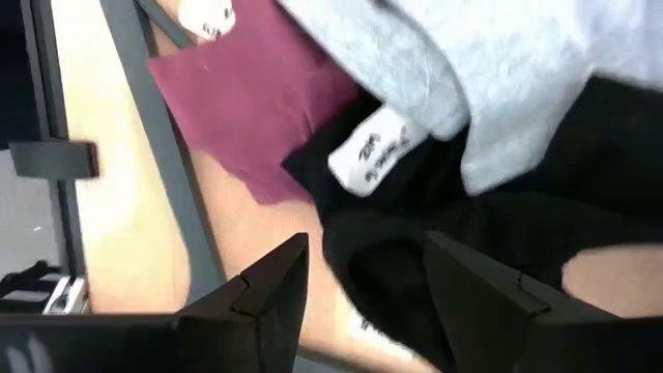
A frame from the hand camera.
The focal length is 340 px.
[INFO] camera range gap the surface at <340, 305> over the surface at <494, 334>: 17.3 cm.
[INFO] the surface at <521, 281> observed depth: 7.1 cm.
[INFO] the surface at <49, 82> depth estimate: 21.8 cm.
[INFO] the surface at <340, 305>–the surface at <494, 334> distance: 18.3 cm.
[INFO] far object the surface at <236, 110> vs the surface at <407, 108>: The surface at <236, 110>.
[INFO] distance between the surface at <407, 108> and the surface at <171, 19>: 15.6 cm.
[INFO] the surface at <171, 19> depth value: 20.0 cm.
